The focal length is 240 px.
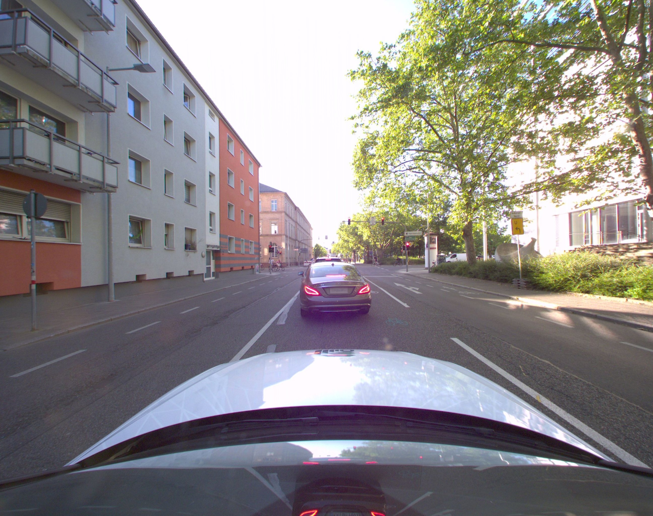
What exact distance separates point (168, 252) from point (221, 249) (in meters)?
5.86

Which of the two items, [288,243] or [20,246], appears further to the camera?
[288,243]

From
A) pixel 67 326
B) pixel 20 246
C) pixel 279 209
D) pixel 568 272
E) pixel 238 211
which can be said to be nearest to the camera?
pixel 67 326

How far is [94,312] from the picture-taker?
7453 mm

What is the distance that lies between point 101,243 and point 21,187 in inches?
106

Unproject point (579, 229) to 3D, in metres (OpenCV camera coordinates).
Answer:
(22.97, -2.42, 22.59)

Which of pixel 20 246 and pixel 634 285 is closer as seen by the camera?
pixel 20 246

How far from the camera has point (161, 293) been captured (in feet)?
36.8

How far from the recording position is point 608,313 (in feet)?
20.7

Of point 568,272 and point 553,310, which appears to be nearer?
point 553,310

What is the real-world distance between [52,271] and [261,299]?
627 cm

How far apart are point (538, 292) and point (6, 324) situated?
16.5m

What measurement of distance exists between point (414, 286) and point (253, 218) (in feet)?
61.8

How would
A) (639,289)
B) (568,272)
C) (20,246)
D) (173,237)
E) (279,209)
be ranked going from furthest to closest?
(279,209), (173,237), (568,272), (639,289), (20,246)

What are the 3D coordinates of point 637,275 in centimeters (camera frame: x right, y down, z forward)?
(914, 56, 729)

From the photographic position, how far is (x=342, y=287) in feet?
19.3

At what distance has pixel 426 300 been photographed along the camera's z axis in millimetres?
8868

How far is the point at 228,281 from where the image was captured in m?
17.4

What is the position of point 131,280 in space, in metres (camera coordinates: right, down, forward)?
(-8.37, 0.99, 10.25)

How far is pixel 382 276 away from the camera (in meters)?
20.7

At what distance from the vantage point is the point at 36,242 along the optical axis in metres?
6.98

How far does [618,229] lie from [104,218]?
32.1 m

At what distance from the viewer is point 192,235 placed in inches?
596
